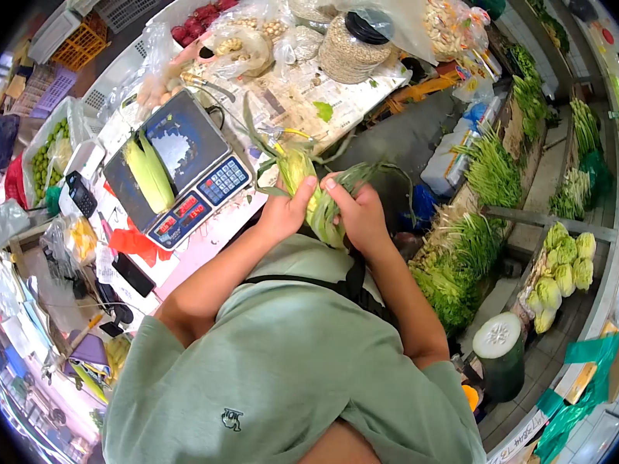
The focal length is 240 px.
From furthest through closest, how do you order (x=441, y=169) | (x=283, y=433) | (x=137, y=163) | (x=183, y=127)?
(x=441, y=169)
(x=183, y=127)
(x=137, y=163)
(x=283, y=433)

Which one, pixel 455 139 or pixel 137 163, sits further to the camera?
pixel 455 139

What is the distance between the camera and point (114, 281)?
1.912ft

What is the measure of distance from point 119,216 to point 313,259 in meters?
0.635

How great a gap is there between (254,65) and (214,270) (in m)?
0.514

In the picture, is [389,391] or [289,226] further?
[289,226]

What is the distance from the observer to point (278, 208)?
14.78 inches

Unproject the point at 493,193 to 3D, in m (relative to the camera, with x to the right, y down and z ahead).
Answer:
(1.045, -0.224, 1.048)

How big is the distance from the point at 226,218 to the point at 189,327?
14.83 inches

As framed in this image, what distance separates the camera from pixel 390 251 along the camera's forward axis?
0.356 m

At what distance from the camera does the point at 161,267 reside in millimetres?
618

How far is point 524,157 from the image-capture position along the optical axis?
1.137 metres

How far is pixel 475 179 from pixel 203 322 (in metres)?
1.335

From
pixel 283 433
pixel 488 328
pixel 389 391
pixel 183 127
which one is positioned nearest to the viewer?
pixel 283 433

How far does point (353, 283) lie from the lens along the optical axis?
0.334m

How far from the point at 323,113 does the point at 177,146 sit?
42.1 cm

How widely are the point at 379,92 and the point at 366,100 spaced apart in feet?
0.225

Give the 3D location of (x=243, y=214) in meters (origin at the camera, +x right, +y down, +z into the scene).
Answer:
(-0.187, -0.050, 0.655)

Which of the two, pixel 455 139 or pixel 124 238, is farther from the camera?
pixel 455 139

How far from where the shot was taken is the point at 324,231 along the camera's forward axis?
0.409 metres

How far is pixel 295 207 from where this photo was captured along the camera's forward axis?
1.197 feet

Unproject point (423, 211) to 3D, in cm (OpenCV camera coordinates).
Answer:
(78.8, -14.7, 151.9)

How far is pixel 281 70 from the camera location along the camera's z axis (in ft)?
1.948
